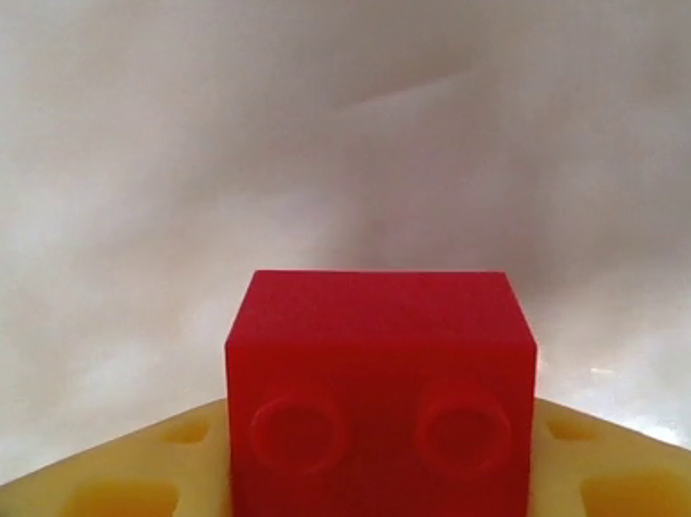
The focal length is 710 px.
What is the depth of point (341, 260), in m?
0.120
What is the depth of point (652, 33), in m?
0.101
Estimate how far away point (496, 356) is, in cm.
6.8
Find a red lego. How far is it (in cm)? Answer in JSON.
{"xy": [380, 387], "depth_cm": 6.8}
